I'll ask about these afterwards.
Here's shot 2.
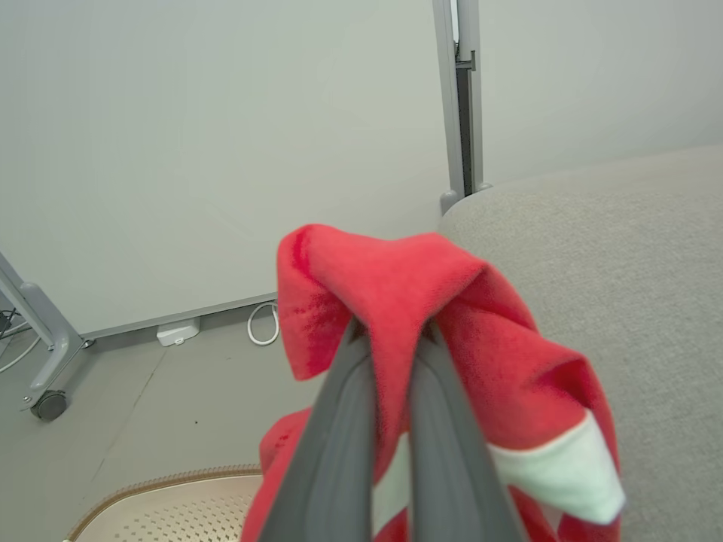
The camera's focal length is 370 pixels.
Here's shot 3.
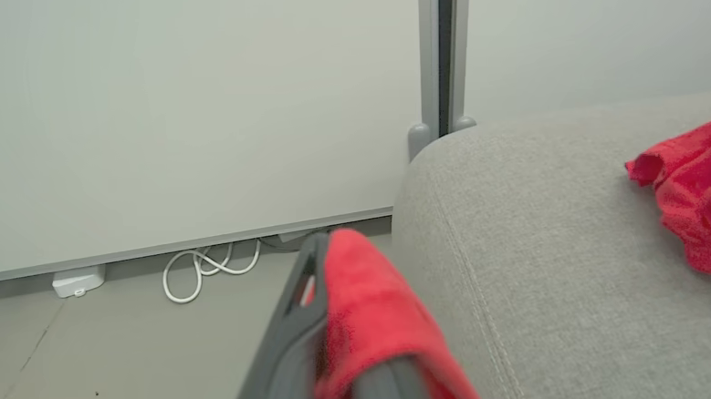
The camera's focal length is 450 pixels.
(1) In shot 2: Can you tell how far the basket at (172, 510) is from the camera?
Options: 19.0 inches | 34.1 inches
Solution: 19.0 inches
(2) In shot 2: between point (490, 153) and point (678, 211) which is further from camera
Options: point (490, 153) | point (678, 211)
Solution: point (490, 153)
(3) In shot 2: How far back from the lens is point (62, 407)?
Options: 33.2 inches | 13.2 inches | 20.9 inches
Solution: 33.2 inches
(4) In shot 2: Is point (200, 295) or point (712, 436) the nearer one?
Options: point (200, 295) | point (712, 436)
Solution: point (712, 436)
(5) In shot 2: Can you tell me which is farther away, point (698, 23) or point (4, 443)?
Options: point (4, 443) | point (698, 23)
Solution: point (4, 443)
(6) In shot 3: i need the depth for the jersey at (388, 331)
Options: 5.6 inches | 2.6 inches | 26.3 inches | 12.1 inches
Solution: 2.6 inches
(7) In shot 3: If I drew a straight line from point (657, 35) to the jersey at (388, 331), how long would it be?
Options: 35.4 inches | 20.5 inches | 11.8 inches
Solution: 35.4 inches
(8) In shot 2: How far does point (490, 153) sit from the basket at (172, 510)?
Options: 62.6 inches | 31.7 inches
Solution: 31.7 inches
